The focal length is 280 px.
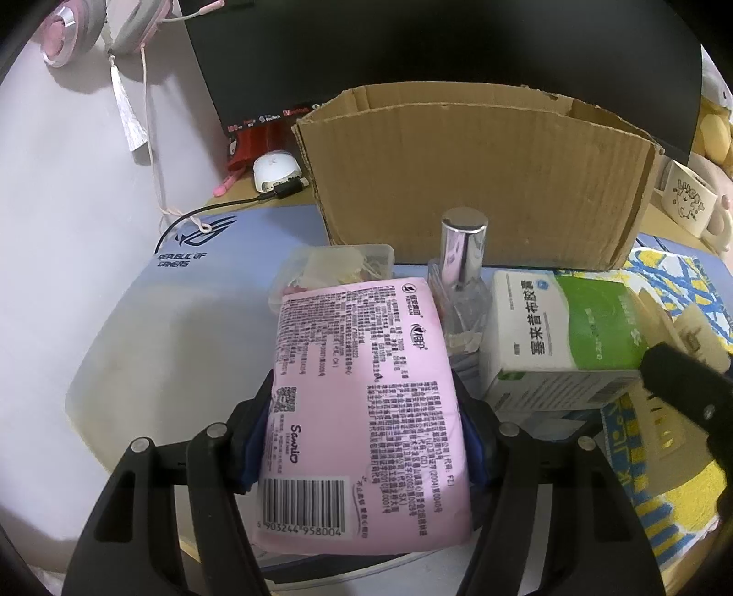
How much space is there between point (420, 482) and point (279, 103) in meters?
0.337

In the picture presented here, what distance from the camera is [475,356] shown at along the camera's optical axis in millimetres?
112

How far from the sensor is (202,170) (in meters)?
0.375

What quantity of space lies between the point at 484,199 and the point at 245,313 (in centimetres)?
16.9

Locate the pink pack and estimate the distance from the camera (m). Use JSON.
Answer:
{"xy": [366, 412], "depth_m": 0.082}

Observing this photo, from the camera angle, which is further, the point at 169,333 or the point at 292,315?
the point at 169,333

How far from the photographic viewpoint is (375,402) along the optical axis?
85 millimetres

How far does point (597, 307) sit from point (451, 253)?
2.79 inches

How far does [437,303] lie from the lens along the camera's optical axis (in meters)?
0.118

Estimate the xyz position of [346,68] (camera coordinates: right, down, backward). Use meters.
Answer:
(-0.016, -0.226, -0.207)

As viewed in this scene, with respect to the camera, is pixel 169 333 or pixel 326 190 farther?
pixel 169 333

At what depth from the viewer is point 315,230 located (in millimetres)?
244

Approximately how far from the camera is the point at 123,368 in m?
0.168

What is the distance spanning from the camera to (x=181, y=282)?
230mm

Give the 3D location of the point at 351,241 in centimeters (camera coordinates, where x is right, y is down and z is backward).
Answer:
(-0.7, -3.9, -18.3)

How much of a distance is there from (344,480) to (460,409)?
1.73 inches

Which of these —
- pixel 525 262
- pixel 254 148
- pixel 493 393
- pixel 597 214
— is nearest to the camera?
pixel 493 393

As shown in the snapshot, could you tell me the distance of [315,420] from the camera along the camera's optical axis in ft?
0.270
